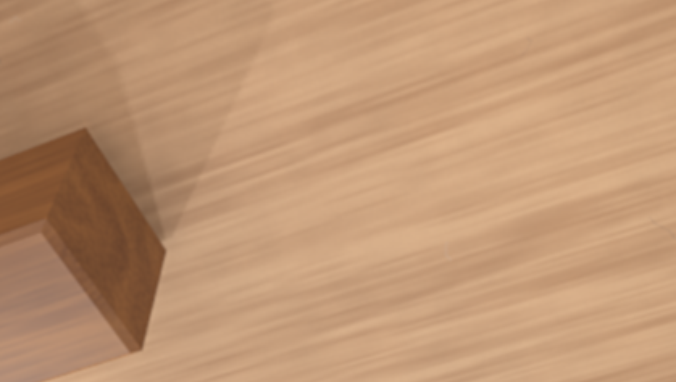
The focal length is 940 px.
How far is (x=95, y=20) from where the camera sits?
15.2 centimetres

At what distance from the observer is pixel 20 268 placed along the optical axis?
14.4 cm

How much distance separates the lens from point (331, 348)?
7.62 inches

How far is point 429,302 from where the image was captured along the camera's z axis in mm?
186

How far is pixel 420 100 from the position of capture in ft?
0.527

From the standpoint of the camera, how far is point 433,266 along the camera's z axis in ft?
0.595

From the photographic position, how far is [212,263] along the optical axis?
18.1 centimetres

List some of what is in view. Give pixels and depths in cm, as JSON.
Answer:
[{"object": "block", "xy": [34, 266], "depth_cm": 14.3}]
